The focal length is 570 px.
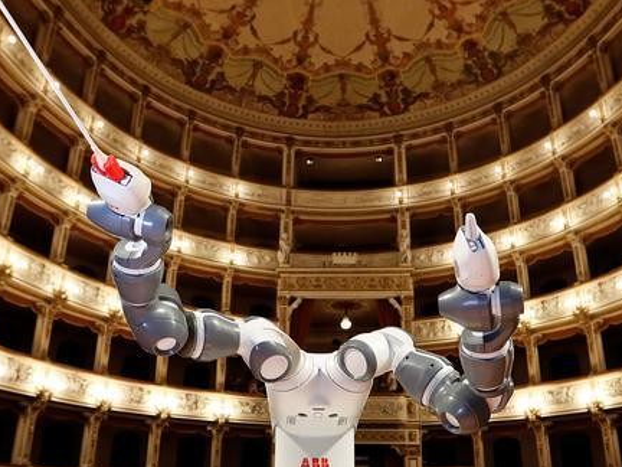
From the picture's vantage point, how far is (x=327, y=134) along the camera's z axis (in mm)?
22909

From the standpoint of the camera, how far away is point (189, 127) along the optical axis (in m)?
21.2

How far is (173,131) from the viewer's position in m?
21.8

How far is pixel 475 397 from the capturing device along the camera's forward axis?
3437 millimetres

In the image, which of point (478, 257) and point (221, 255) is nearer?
point (478, 257)

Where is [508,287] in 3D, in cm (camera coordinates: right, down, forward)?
(100, 27, 285)

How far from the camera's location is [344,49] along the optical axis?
2162cm

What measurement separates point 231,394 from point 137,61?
11.8 meters

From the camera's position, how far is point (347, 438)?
3.75 m

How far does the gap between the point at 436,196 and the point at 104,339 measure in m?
11.9

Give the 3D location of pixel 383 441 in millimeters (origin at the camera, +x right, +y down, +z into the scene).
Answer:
(2223, 6343, 17200)

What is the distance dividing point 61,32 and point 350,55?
388 inches

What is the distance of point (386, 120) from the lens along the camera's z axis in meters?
22.6

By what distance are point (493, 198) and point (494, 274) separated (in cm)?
1800

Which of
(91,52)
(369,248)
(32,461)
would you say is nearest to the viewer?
(32,461)

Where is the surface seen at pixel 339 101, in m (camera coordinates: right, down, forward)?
(1.13, -5.19, 22.86)

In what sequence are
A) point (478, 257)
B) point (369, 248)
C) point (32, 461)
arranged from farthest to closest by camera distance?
point (369, 248) > point (32, 461) > point (478, 257)

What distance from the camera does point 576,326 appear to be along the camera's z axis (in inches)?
623

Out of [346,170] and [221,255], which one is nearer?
[221,255]

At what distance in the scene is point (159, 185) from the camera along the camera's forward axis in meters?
19.3

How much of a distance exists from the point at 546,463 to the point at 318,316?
9.40m

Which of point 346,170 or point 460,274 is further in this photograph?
point 346,170

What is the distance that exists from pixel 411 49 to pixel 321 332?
11.2 meters
